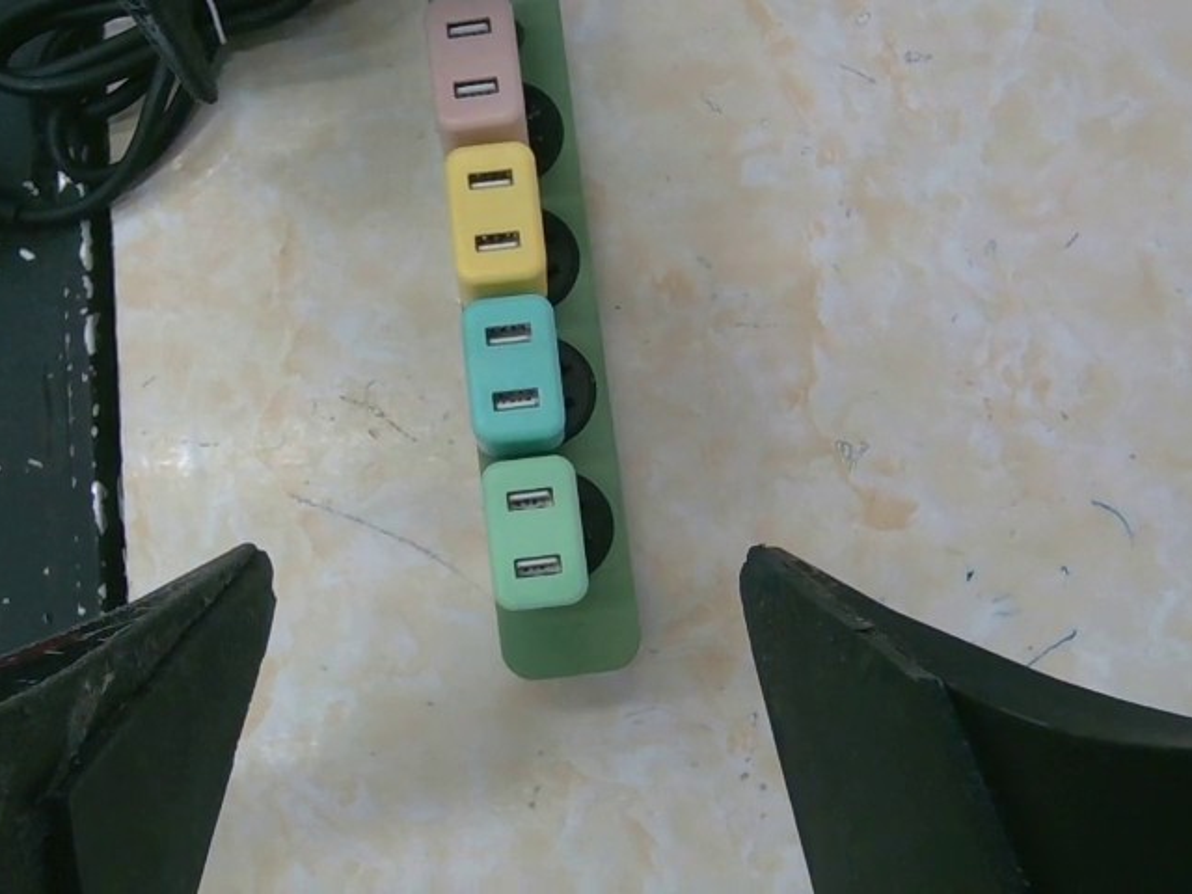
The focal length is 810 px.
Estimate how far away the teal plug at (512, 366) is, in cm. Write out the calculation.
Real size: about 4.3 cm
Endpoints: (506, 299), (521, 454)
Size in the image = sqrt((521 - 506)^2 + (454 - 299)^2) = 156 px
Distance = focal length * real size / size in the image = 810 * 4.3 / 156 = 22.3 cm
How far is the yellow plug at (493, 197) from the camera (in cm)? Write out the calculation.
Real size: about 4.3 cm
Endpoints: (489, 143), (503, 295)
Size in the image = sqrt((503 - 489)^2 + (295 - 143)^2) = 153 px
Distance = focal length * real size / size in the image = 810 * 4.3 / 153 = 22.8 cm
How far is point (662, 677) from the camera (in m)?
0.287
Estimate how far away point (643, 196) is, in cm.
30.2
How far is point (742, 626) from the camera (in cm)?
28.9
